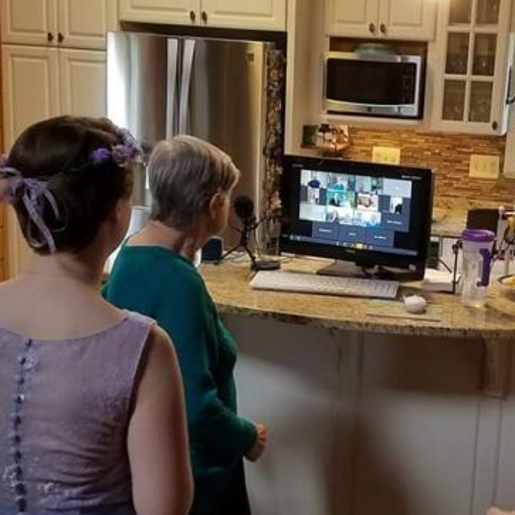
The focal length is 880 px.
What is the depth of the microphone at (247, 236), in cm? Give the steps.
Edges: (238, 195), (270, 268)
Physical size across the view ≈ 24.4 cm
Size in pixels = sqrt((270 - 238)^2 + (268 - 195)^2) = 80 px
Depth = focal length * physical size / size in pixels = 880 * 24.4 / 80 = 268.4 cm
